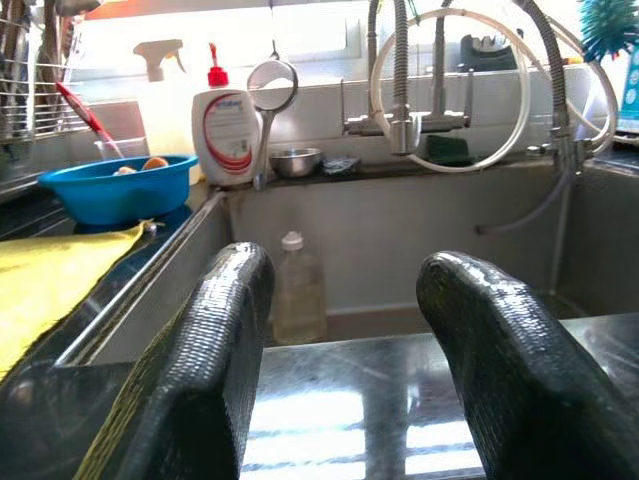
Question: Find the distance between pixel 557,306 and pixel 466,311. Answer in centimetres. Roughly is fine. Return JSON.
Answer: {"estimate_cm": 66}

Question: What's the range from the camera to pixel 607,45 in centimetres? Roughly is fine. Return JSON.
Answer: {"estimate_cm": 45}

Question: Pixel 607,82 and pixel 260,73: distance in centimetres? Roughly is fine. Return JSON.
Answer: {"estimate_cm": 46}

